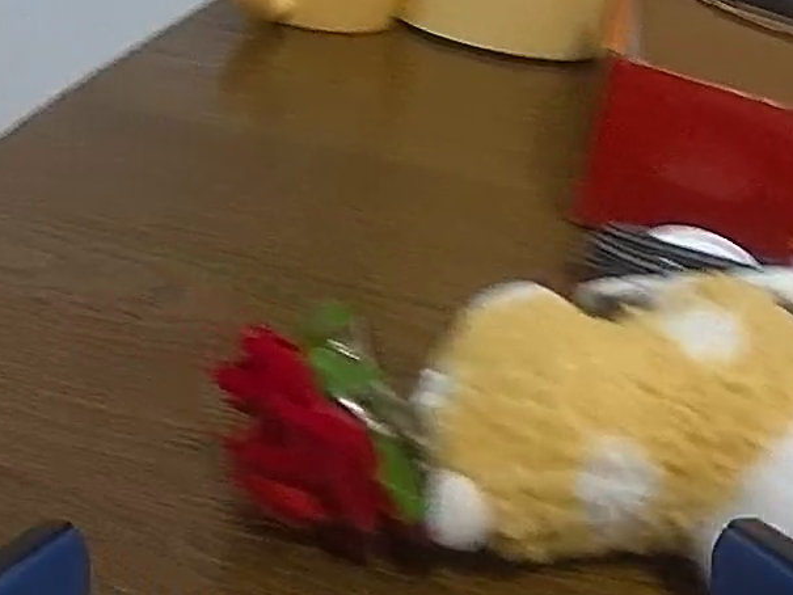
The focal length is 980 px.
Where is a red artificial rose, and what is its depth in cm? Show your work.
Pixel: (302, 461)
Opposite edges: (224, 365), (369, 534)
Size in the image = sqrt((369 - 224)**2 + (534 - 365)**2) = 223 px
Actual size ~ 4.5 cm
Distance from the camera = focal length * actual size / size in the image = 980 * 4.5 / 223 = 19.8 cm
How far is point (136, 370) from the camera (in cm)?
25.8
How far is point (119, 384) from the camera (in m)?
0.251
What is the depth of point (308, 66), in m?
0.510
